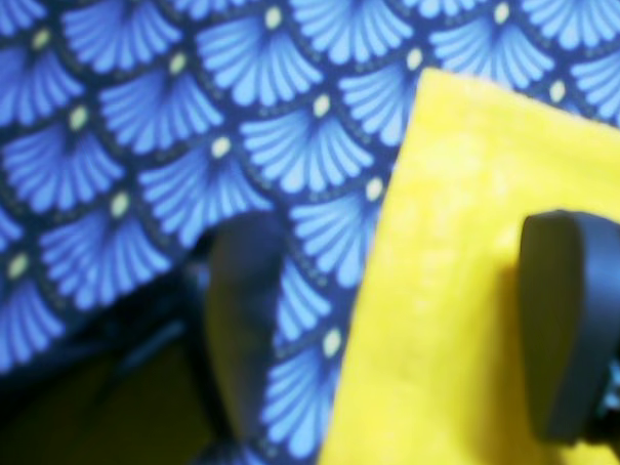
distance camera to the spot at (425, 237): 13 cm
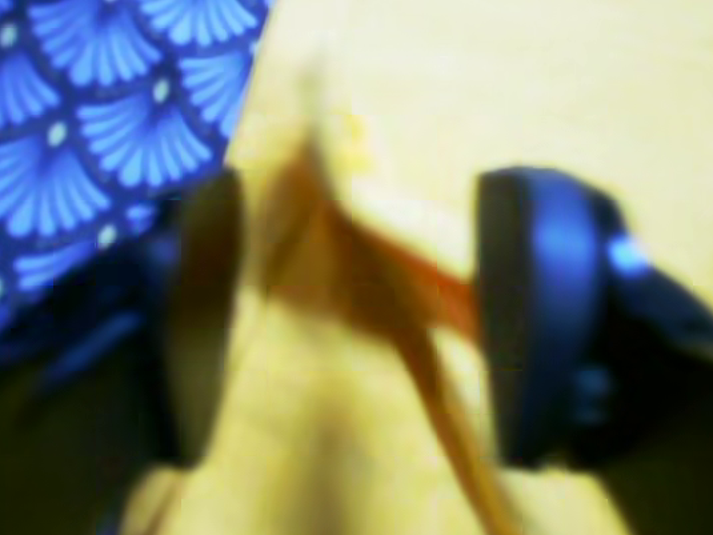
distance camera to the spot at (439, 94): 20 cm
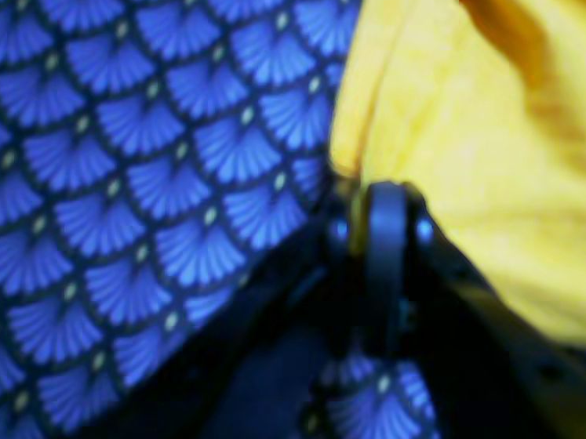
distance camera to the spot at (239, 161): 16 cm
